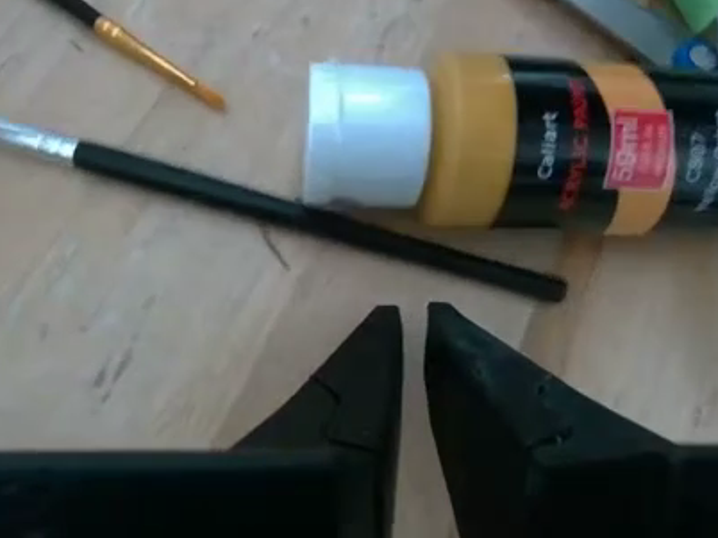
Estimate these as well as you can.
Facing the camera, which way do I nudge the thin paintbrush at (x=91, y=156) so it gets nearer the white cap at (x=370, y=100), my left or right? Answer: left
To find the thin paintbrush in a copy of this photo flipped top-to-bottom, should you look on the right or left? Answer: left
